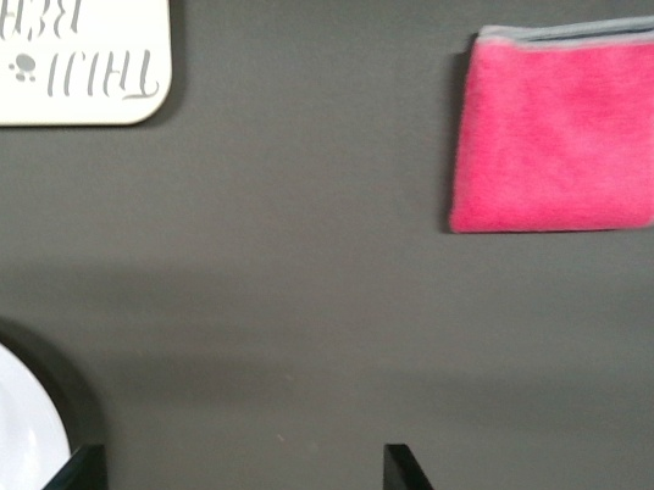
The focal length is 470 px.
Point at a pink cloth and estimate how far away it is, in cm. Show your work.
Location: (558, 137)
Edges: (552, 28), (552, 229)
Size in the image = 229 - 28 = 201 px
Actual size: about 12.0 cm
Depth = focal length * actual size / size in the image = 470 * 12.0 / 201 = 28.1 cm
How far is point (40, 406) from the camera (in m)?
0.35
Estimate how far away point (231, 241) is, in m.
0.34
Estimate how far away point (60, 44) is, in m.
0.32
